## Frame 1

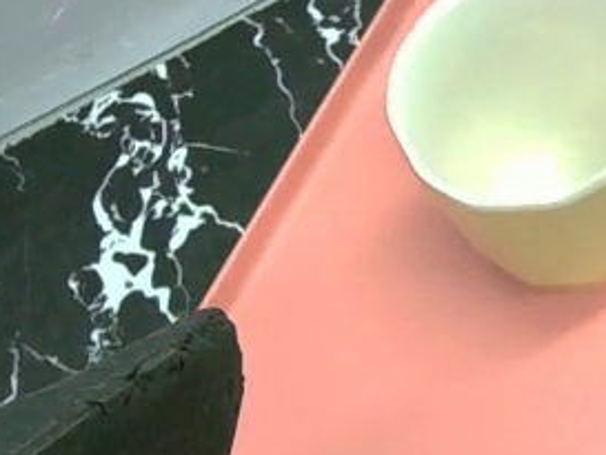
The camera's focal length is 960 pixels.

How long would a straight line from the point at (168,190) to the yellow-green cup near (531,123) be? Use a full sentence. distance from the point at (168,190) to the yellow-green cup near (531,123) is roughly 189 mm
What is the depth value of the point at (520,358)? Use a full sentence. The point at (520,358) has a depth from the camera of 361 mm.
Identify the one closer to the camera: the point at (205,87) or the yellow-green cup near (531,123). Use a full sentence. Between the point at (205,87) and the yellow-green cup near (531,123), the one closer to the camera is the yellow-green cup near (531,123).
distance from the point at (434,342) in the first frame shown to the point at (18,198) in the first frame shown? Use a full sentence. From the point at (434,342) in the first frame shown to the point at (18,198) in the first frame shown it is 215 mm.
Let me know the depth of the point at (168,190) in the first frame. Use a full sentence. The depth of the point at (168,190) in the first frame is 454 mm.
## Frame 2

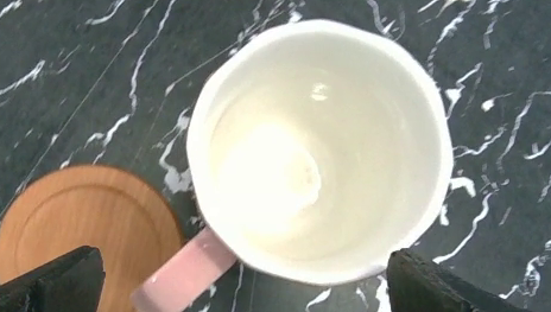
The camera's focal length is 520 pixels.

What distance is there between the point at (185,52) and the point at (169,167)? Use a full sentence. distance from the point at (185,52) to the point at (169,167) is roughly 61 mm
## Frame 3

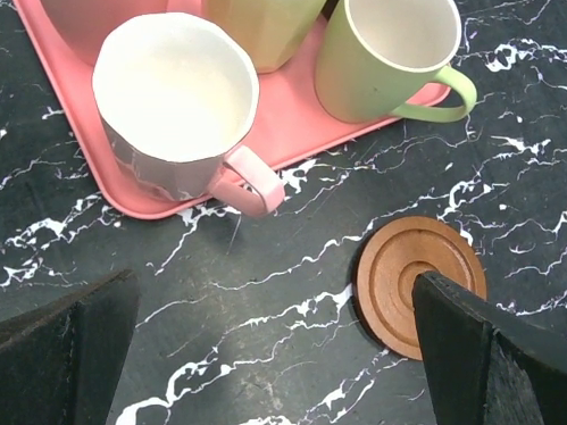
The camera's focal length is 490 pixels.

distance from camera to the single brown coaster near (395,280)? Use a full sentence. The distance between the lens and the single brown coaster near (395,280) is 369 mm.
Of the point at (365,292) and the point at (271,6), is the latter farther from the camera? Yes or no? No
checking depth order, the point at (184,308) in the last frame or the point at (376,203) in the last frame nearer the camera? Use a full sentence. Comparing how far the point at (184,308) in the last frame and the point at (376,203) in the last frame are from the camera, the nearer is the point at (184,308) in the last frame.
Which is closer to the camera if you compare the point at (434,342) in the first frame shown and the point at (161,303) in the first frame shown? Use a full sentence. Weighing the point at (434,342) in the first frame shown against the point at (161,303) in the first frame shown for camera distance, the nearer is the point at (434,342) in the first frame shown.
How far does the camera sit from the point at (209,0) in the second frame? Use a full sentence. Seen from the camera, the point at (209,0) in the second frame lies at a depth of 279 mm.
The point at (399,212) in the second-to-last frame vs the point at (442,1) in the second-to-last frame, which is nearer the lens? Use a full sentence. Of the two, the point at (399,212) in the second-to-last frame and the point at (442,1) in the second-to-last frame, the one nearest the camera is the point at (399,212) in the second-to-last frame.
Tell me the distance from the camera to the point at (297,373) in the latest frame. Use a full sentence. The point at (297,373) in the latest frame is at a depth of 342 mm.
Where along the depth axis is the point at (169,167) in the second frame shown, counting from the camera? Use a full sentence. The photo places the point at (169,167) in the second frame shown at a depth of 263 mm.
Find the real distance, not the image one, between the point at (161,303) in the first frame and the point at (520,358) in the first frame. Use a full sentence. The distance of the point at (161,303) in the first frame from the point at (520,358) in the first frame is about 159 mm.
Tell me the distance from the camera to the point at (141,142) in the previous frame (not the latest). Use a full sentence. The distance from the camera to the point at (141,142) in the previous frame (not the latest) comes out to 263 mm.
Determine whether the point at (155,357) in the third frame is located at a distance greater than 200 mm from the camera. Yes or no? Yes
